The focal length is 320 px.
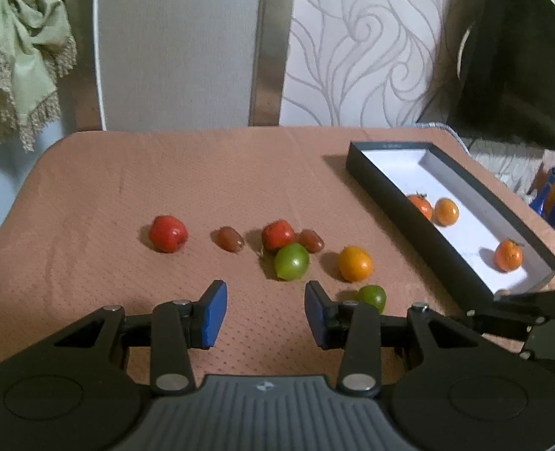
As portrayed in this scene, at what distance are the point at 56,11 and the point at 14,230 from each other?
12.54 inches

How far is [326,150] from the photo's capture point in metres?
0.491

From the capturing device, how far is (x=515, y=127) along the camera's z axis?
0.777m

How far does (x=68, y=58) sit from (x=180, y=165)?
0.270m

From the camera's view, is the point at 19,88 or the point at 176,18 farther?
the point at 176,18

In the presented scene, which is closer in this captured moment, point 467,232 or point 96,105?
point 467,232

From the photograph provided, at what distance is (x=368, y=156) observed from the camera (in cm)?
44.6

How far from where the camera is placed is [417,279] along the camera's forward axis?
0.292 meters

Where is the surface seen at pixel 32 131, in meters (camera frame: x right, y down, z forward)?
(-0.380, -0.144, 0.366)

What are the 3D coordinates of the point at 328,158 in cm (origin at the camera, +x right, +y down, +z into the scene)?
(7.8, -10.0, 46.6)

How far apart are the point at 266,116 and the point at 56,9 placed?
42.3cm

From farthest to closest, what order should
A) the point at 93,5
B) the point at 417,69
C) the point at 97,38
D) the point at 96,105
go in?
the point at 417,69, the point at 96,105, the point at 97,38, the point at 93,5

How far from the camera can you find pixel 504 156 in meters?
0.978

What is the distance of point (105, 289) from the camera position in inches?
9.30

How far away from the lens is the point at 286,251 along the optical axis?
10.65 inches

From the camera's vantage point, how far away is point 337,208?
368 mm

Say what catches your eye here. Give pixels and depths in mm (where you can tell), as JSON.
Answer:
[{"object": "green fruit", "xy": [291, 261], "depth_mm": 265}, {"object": "blue bottle", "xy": [539, 201]}, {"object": "dark screen", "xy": [521, 68]}, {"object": "green fringed cloth", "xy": [5, 34]}]

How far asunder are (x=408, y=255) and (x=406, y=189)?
140mm
